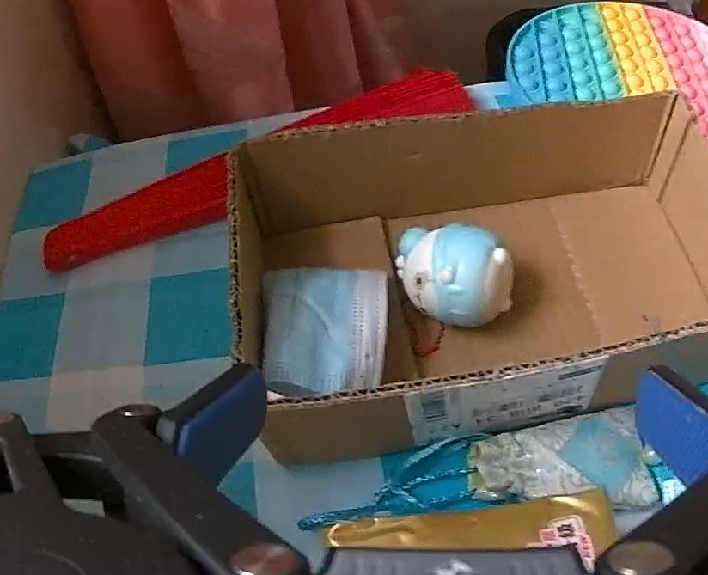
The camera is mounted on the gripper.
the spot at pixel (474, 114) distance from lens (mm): 287
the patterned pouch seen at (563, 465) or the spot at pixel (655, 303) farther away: spot at pixel (655, 303)
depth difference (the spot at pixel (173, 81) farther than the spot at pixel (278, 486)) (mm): 259
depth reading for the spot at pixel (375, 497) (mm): 259
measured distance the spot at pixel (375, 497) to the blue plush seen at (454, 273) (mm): 100
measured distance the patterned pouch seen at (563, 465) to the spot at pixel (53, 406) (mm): 245
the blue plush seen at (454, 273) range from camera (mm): 267
